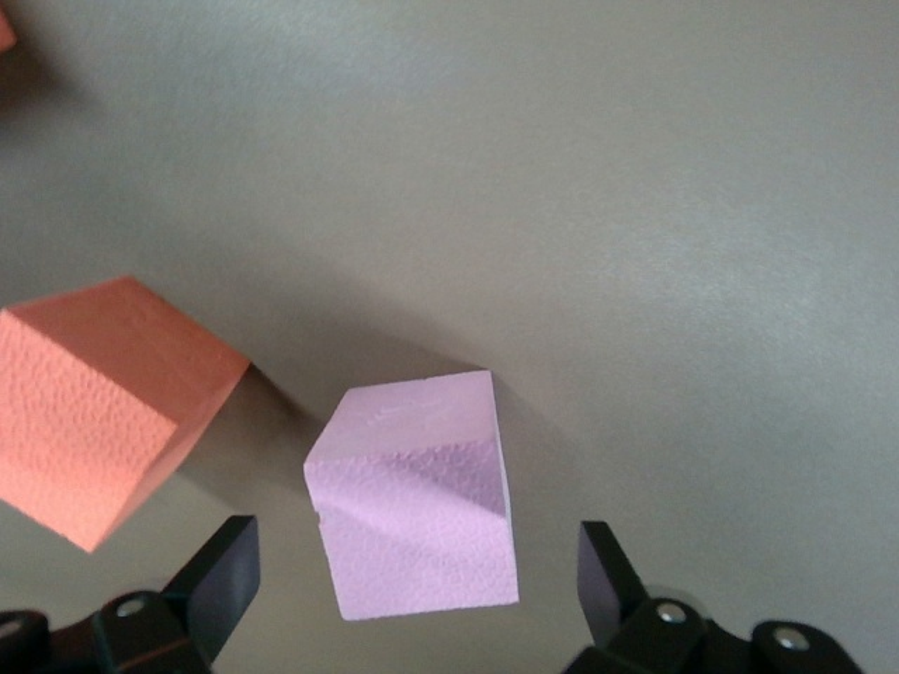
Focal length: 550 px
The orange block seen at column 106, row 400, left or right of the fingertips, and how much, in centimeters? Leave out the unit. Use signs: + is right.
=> -9.5
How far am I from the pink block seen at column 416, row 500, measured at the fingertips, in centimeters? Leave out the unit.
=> 1.4
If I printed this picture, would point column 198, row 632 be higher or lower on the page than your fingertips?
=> lower
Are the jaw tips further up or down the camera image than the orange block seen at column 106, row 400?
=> down
